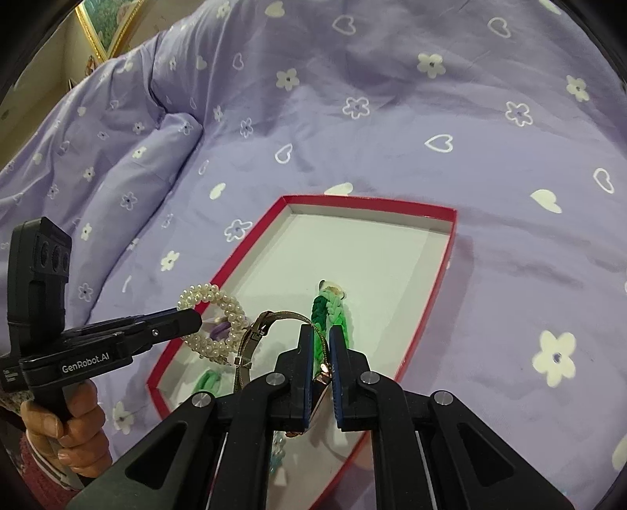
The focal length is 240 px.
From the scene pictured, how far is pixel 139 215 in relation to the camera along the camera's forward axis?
463 millimetres

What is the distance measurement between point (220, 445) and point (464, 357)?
15.1cm

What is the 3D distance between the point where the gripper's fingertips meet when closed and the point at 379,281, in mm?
89

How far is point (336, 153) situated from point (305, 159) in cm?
5.2

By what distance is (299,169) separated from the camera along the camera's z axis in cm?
33.1

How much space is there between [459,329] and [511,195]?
0.15 metres

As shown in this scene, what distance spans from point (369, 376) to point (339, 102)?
0.38m

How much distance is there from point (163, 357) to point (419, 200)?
1.039 ft

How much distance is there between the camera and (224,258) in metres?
0.29

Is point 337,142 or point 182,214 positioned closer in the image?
point 337,142

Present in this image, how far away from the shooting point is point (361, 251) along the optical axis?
0.22 metres

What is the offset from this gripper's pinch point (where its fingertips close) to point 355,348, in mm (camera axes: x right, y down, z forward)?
(26, 22, 42)

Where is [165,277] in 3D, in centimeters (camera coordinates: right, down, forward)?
(-24.0, 1.4, 32.3)

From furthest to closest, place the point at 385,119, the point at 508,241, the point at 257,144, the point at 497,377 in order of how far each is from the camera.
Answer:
1. the point at 257,144
2. the point at 385,119
3. the point at 508,241
4. the point at 497,377

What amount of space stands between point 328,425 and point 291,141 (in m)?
0.38

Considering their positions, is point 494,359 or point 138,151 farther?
point 138,151

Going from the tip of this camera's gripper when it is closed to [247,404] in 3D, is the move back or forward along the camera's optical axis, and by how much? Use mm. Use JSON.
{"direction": "back", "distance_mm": 65}

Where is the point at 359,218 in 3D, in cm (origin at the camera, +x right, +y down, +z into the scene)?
(4.3, -5.3, 24.8)

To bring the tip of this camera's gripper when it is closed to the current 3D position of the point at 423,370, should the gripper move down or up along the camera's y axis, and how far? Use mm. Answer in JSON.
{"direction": "down", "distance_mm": 31}

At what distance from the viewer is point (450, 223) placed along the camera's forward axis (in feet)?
0.61

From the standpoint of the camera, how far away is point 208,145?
500 millimetres

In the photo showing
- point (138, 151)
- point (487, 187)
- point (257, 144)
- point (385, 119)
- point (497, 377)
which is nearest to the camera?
point (497, 377)

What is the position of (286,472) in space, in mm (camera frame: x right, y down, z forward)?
(-23, 145, 125)

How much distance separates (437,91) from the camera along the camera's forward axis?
0.787 feet

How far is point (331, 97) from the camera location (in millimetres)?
314

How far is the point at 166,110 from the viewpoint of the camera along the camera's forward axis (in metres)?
0.54

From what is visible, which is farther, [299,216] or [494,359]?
[299,216]
